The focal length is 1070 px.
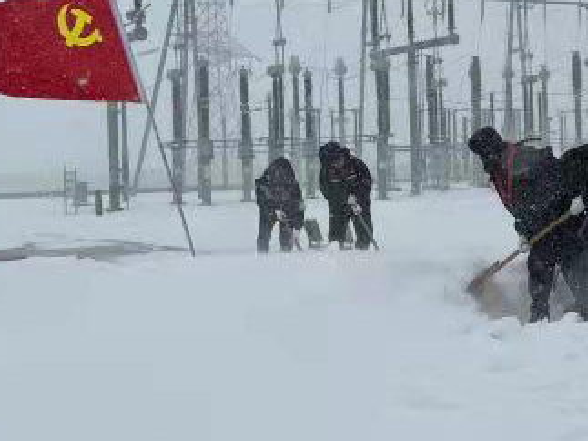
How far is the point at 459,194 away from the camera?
1131 inches

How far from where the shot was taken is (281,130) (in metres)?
28.9

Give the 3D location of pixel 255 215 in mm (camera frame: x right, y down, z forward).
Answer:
(-772, -102, 22458)

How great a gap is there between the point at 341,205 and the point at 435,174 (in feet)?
60.3

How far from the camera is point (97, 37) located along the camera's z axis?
32.8 feet

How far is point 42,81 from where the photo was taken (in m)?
9.86

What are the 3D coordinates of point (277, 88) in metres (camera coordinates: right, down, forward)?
(-0.43, -3.58, 29.13)

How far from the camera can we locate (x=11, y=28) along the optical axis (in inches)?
387

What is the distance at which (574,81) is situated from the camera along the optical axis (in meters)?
34.0

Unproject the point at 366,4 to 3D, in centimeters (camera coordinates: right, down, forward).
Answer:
(201, -600, 2946)

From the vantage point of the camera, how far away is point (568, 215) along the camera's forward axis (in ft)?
23.5

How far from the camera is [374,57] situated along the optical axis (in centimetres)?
2743

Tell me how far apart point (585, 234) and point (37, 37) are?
530cm

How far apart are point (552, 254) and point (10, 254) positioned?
9533 millimetres

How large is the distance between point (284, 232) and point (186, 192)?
24.2 metres

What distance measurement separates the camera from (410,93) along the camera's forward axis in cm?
2807
